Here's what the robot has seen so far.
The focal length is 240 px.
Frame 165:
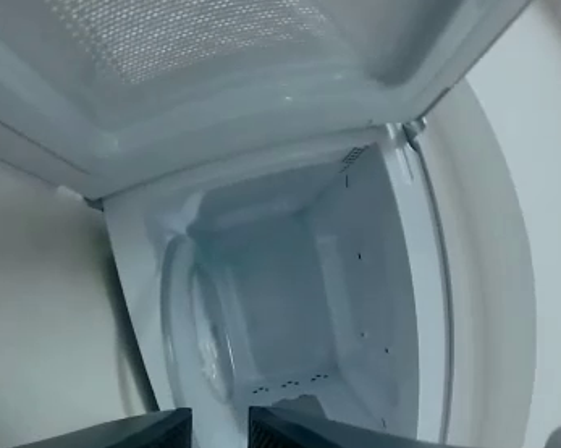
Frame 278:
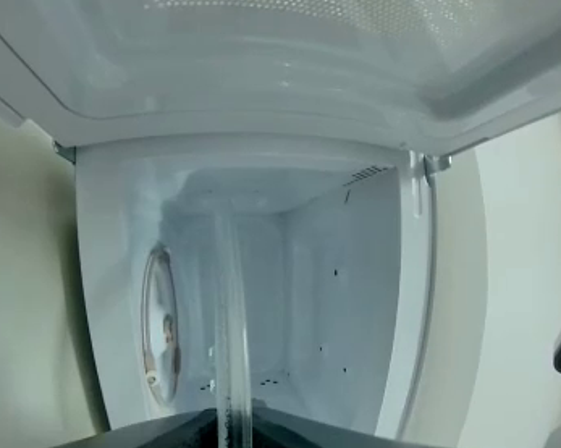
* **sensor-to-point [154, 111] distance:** 10 centimeters
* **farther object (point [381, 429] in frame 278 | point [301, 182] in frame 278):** point [301, 182] in frame 278
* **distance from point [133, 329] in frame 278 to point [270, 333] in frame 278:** 32 centimeters
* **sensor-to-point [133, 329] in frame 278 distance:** 12 centimeters
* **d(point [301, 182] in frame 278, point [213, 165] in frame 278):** 12 centimeters
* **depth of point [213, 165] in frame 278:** 15 centimeters
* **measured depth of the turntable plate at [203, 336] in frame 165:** 24 centimeters
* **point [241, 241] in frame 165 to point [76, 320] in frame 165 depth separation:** 33 centimeters
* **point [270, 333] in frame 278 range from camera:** 40 centimeters
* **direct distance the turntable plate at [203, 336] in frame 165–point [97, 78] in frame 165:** 25 centimeters
